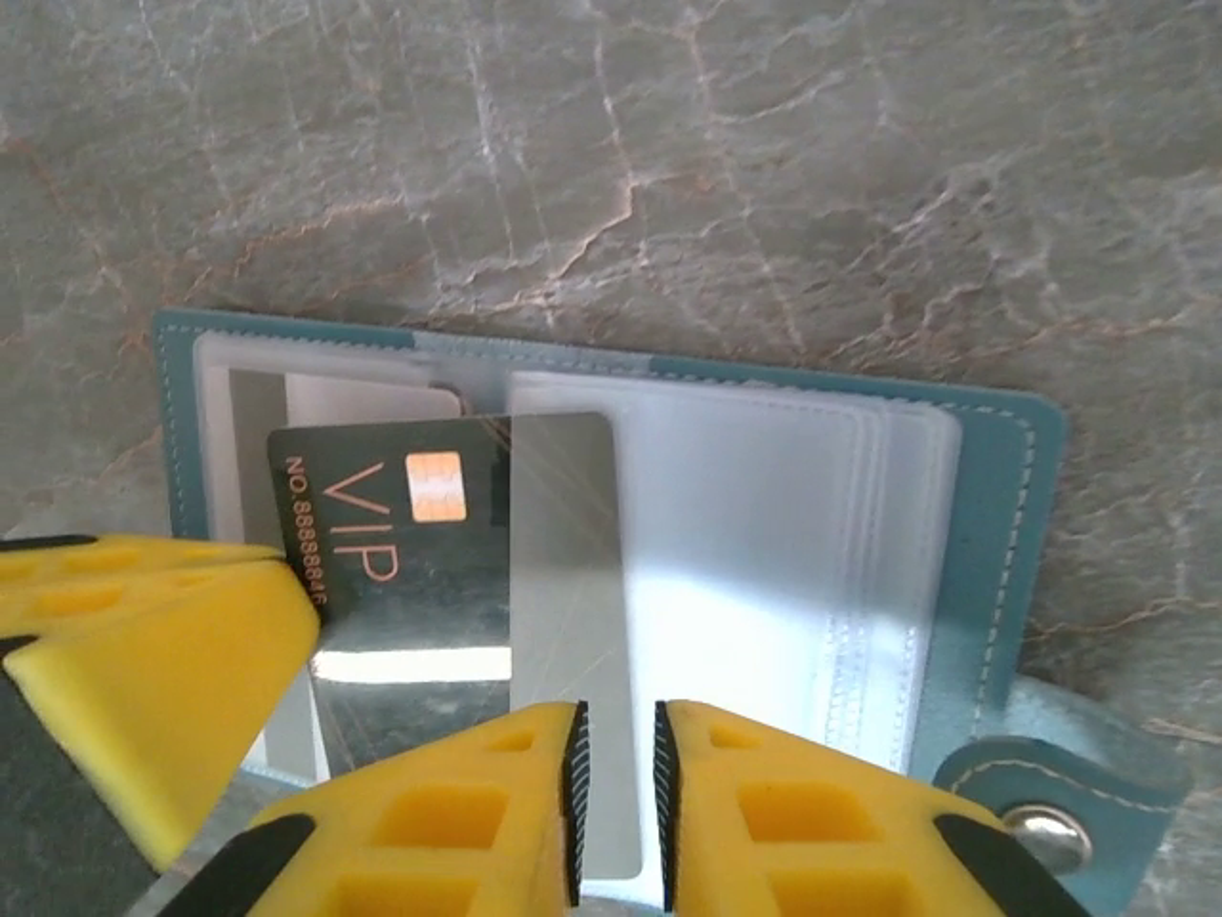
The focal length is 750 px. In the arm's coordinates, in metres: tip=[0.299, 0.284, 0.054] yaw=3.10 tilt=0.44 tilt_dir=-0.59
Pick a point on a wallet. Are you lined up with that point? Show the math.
Wallet: pixel (825, 554)
Spot straight below the gripper: (685, 637)
Offset right in the picture: about 0.021 m
Offset up in the picture: about 0.017 m
Picture right, in the arm's axes = (cos(yaw), sin(yaw)) = (cos(3.10), sin(3.10)) = (-0.999, 0.042)
Picture up, in the arm's axes = (-sin(yaw), cos(yaw)) = (-0.042, -0.999)
Move = offset right * picture right + offset up * picture up = 0.021 * (-0.999, 0.042) + 0.017 * (-0.042, -0.999) = (-0.022, -0.016) m
Goal = tip + move = (0.299, 0.284) + (-0.022, -0.016) = (0.277, 0.268) m
Length of the move = sqrt((-0.022)^2 + (-0.016)^2) = 0.027 m
Lined up (within 0.02 m)? 0.027 >= 0.02, so no
